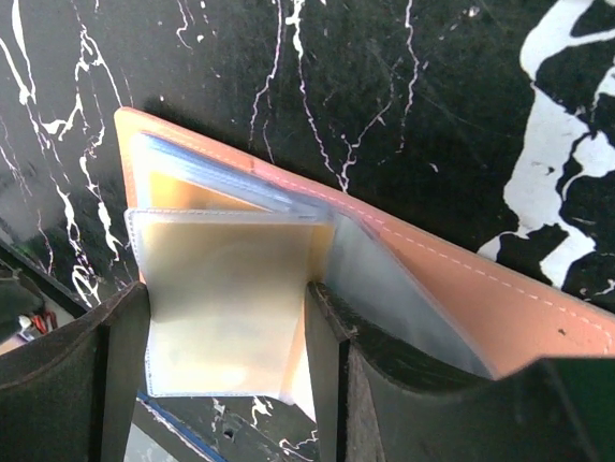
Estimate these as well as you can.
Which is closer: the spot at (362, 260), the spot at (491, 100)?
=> spot at (491, 100)
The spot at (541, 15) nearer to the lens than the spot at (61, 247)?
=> Yep
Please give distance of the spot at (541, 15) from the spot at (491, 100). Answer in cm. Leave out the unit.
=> 1.7
